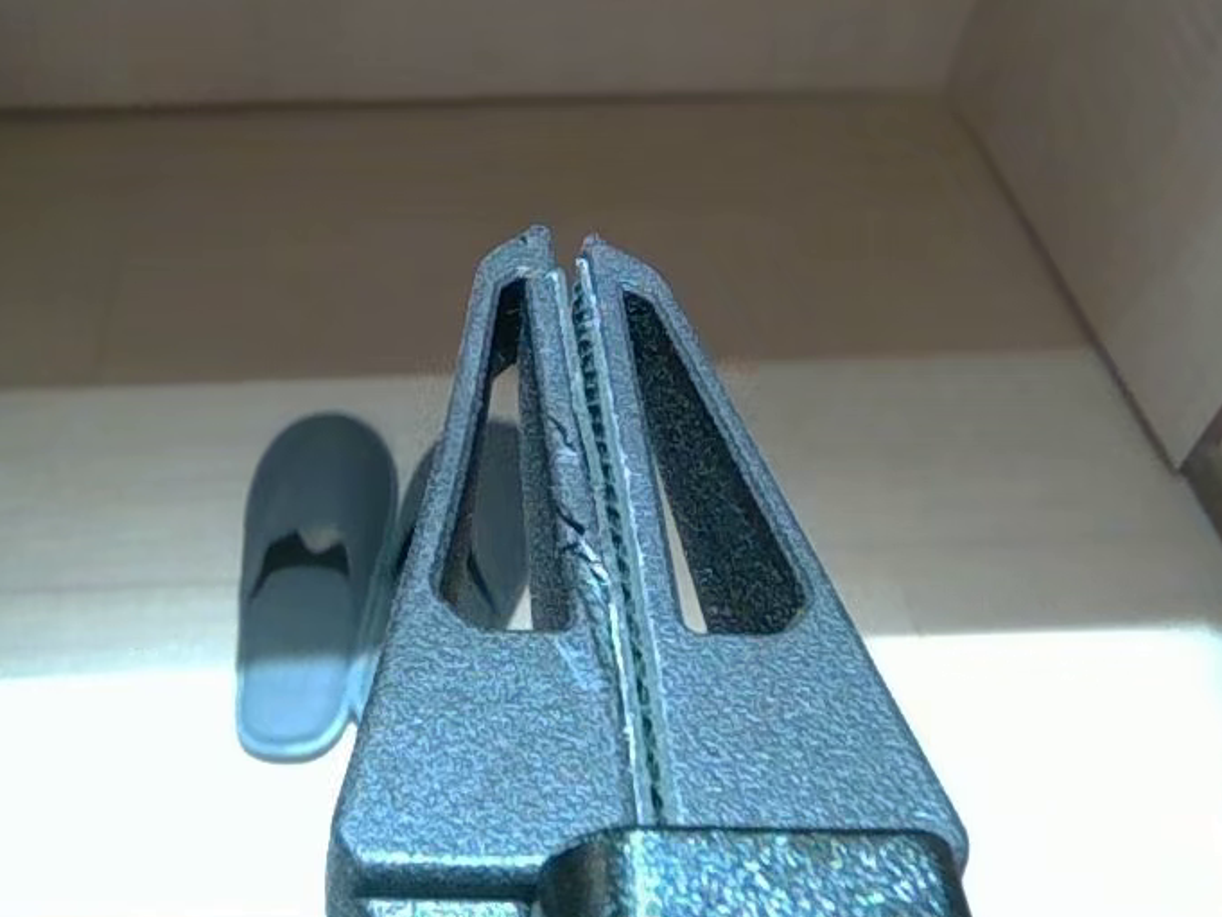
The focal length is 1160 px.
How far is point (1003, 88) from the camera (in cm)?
112.4
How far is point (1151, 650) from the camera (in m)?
0.794
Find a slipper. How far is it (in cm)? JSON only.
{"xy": [323, 480], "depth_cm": 84.0}
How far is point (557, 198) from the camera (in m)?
1.113
